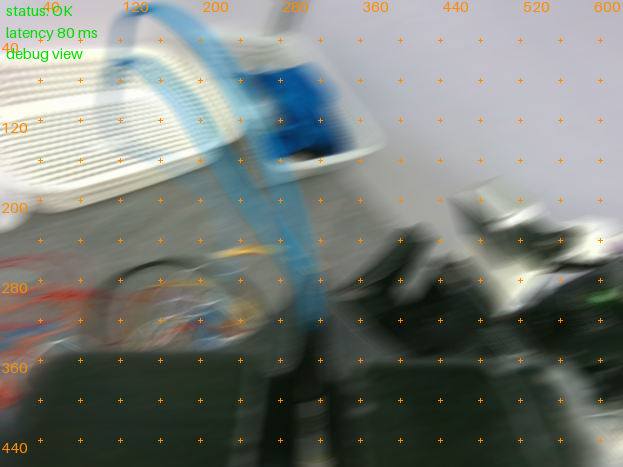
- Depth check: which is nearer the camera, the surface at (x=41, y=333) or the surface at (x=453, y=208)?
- The surface at (x=41, y=333)
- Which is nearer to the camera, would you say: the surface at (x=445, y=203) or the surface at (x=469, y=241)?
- The surface at (x=469, y=241)
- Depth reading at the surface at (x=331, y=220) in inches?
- 29.5 in
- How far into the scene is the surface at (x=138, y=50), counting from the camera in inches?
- 25.4 in
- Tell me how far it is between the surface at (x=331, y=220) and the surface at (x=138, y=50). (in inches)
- 17.7 in
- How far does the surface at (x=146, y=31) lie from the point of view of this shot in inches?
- 25.3 in
